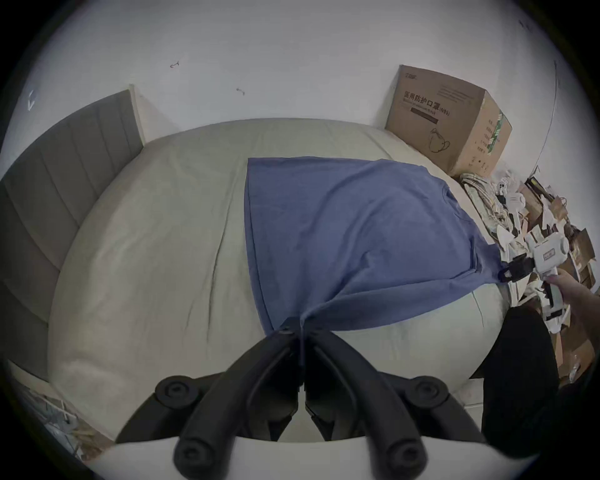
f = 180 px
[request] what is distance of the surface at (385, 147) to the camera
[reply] roughly 65.7 centimetres
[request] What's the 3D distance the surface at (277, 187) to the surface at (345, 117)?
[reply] roughly 87.0 centimetres
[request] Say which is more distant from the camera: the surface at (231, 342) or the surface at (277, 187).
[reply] the surface at (277, 187)
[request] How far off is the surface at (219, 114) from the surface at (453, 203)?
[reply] roughly 108.9 centimetres
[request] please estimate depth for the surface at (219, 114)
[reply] roughly 71.6 centimetres
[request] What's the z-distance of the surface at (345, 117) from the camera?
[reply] roughly 88.3 centimetres
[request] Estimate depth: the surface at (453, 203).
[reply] roughly 39.5 centimetres
